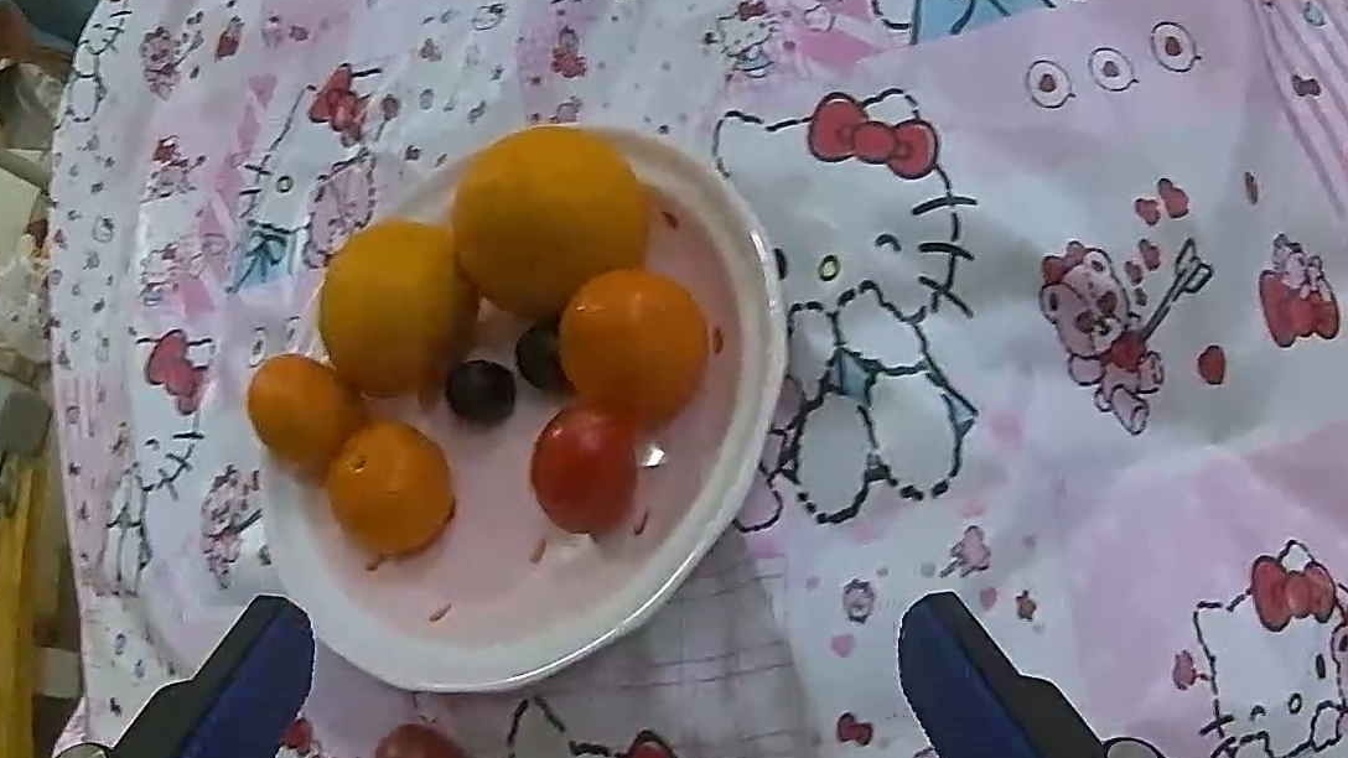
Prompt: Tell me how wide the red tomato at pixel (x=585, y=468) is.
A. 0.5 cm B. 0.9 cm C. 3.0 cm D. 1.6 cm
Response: C

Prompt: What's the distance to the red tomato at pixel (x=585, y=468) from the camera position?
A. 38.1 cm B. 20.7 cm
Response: B

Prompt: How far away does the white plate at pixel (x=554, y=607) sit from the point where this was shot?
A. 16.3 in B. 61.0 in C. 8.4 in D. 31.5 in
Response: C

